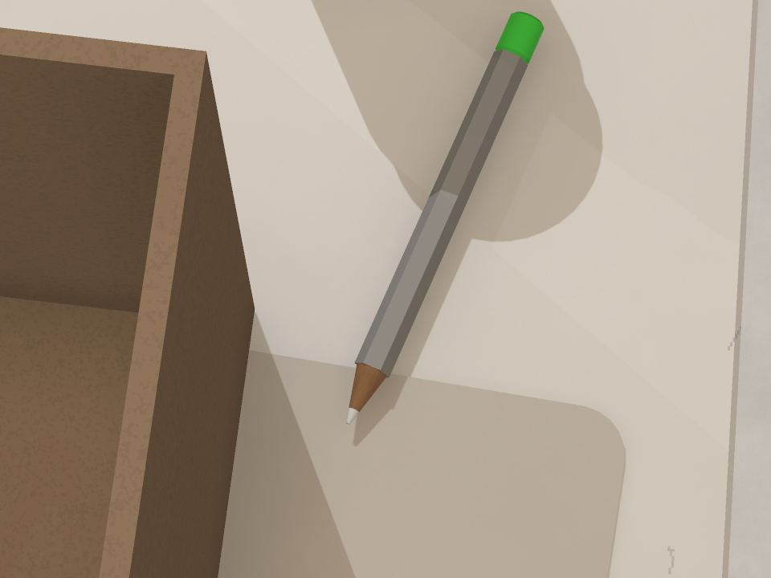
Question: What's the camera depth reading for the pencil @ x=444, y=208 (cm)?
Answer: 75.1 cm.

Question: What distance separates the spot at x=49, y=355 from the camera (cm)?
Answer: 74.7 cm.

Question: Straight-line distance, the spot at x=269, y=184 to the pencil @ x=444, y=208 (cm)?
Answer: 5.4 cm.

